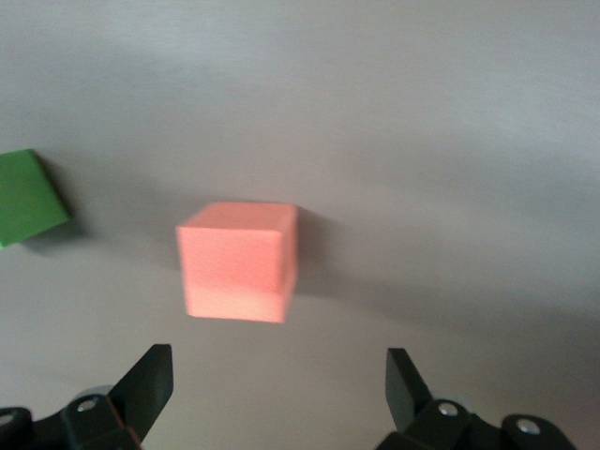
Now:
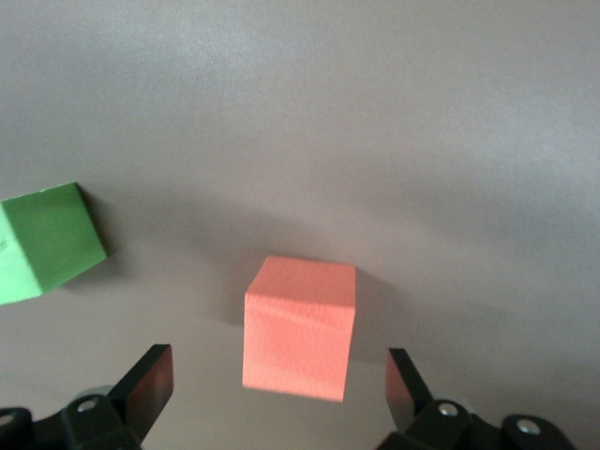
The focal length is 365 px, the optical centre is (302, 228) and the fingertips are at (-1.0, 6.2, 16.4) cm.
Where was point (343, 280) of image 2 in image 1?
[279, 214]
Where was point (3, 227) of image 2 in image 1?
out of view
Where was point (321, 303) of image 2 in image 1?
[250, 230]
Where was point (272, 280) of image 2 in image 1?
[211, 218]
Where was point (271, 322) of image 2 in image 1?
[206, 250]
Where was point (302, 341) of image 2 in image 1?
[236, 264]
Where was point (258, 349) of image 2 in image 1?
[196, 276]
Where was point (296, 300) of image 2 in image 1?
[228, 229]
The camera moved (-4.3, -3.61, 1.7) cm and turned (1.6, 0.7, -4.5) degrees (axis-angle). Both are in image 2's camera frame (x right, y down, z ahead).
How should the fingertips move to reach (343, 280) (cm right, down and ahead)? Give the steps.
Same point in image 1: (279, 214)
Lens distortion: small
Without the rotation = (279, 214) rotated by (-1.6, -0.7, 4.5) degrees = (275, 222)
Shift in x = 275 - 343 = -68 px
Pixels from centre = 275 - 302 = -27 px
Depth = (focal length * move right - pixels from centre * move ahead) / shift = (365 * (-4.3) - (-27) * 1.7) / (-68) = (-1569.5 - (-45.9)) / (-68) = -1523.6 / (-68) = 22.4 cm
Right of the camera = (x - centre x) * depth / focal length = (343 - 302) * 22.4 / 365 = 2.5 cm
Down from the camera = (y - centre y) * depth / focal length = (280 - 228) * 22.4 / 365 = 3.2 cm
Offset = (right, down, depth) - fingertips = (2.5, 3.2, 22.4) - (-1.0, 6.2, 16.4) = (3.5, -3.0, 6.0) cm
Is that point where the fingertips would close? no
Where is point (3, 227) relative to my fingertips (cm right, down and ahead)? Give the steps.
Same point in image 1: out of view, so can't triangulate
Estimated depth ≈ 20.2 cm
Right of the camera ≈ -16.8 cm
Down from the camera ≈ -0.1 cm
Offset = (right, down, depth) - fingertips = (-16.8, -0.1, 20.2) - (-1.0, 6.2, 16.4) = (-15.8, -6.3, 3.8) cm
Is that point where the fingertips would close? no
